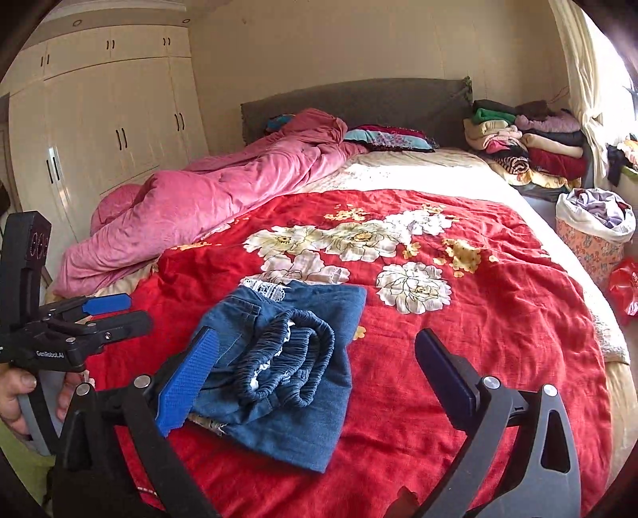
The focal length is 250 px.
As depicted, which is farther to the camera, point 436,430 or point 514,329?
point 514,329

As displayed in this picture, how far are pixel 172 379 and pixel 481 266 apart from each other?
396mm

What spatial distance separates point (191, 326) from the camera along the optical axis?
1.048 feet

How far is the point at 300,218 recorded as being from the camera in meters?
0.582

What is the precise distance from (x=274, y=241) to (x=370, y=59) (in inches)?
84.04

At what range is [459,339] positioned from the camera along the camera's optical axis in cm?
23.4

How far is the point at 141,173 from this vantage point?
73.61 inches

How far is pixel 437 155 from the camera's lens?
1.217 m

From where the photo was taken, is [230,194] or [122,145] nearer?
[230,194]

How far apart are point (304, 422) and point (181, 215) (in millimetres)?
563

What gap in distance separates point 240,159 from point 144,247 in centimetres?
91.9

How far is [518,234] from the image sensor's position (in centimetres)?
37.9

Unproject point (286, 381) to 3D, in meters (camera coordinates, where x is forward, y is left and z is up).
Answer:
(0.192, 0.027, -0.102)

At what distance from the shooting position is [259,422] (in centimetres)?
18.3

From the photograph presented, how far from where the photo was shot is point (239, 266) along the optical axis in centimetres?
41.7

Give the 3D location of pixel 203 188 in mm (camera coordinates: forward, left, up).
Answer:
(599, 311, 204)

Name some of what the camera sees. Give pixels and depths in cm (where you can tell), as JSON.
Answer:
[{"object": "dark headboard", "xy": [359, 104], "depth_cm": 171.7}, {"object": "patterned pillow", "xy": [391, 139], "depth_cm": 145.2}, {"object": "floral basket", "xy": [589, 250]}]

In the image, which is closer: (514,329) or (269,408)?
(269,408)
